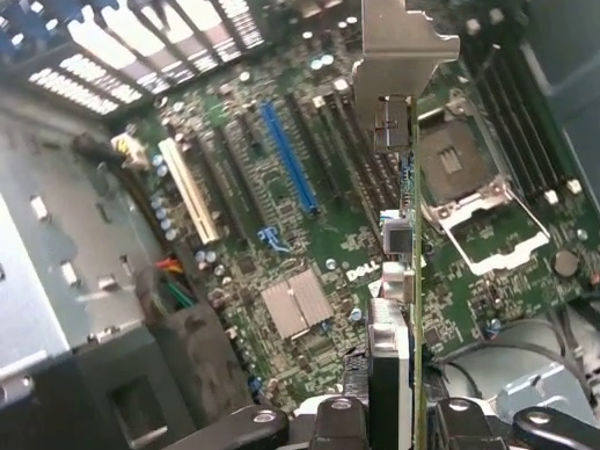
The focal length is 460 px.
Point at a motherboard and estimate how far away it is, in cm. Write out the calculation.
Pixel: (269, 182)
Endpoints: (200, 276), (547, 113)
Size in pixels = √((547 - 200)² + (276 - 113)²) = 383 px
Real size ≈ 30.7 cm
Distance = focal length · real size / size in pixels = 460 · 30.7 / 383 = 36.9 cm
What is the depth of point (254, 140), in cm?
35.7
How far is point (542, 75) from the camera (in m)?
0.36
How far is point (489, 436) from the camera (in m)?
0.09
